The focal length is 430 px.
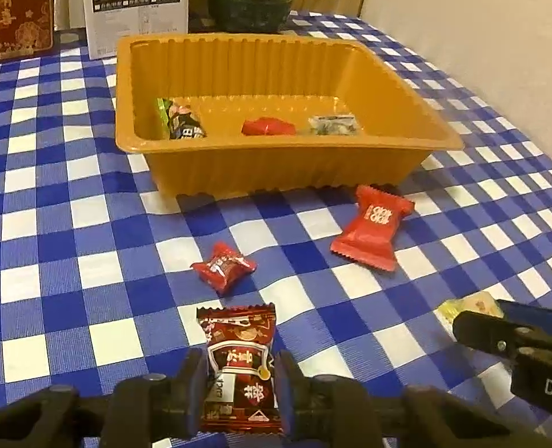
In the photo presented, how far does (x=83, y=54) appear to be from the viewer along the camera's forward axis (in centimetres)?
50.0

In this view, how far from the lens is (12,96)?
0.399m

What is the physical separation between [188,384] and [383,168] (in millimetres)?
291

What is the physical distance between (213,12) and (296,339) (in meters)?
0.520

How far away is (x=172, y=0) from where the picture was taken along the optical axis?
48.2cm

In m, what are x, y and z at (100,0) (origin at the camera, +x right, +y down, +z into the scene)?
(-0.208, -0.280, 0.441)

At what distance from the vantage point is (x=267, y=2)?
0.559 meters

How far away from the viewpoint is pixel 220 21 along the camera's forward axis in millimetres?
586

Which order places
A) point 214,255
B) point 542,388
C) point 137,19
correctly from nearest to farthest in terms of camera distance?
point 542,388
point 214,255
point 137,19

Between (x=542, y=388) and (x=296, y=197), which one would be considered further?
(x=296, y=197)

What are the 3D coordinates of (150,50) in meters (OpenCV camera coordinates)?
(-0.125, -0.180, 0.398)

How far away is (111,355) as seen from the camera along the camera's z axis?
0.221 m

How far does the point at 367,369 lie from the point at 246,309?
11.4 centimetres

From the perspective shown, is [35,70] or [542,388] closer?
[542,388]

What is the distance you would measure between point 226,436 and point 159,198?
0.621ft

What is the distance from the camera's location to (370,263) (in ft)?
0.961

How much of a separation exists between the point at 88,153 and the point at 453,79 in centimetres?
56.9

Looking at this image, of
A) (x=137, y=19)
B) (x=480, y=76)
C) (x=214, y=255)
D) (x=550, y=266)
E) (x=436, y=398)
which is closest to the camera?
(x=436, y=398)

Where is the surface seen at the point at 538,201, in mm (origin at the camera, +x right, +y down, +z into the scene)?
(304, -31, 425)

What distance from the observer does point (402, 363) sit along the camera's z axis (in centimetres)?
24.9

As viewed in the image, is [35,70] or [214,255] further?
[35,70]

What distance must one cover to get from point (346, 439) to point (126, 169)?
31.3 cm

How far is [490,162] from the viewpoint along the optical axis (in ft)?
1.522
